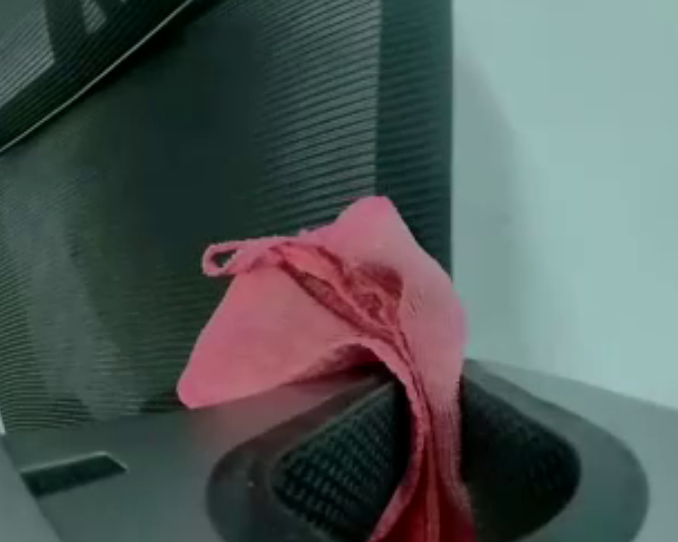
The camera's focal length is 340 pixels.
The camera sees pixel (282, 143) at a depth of 168 mm.
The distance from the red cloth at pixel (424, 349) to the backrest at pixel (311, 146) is 113 mm.
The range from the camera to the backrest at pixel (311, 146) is 163 mm.
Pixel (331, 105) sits 154 mm from the camera.
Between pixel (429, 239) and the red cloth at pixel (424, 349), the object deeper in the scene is pixel (429, 239).
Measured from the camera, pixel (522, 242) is 205 mm away.
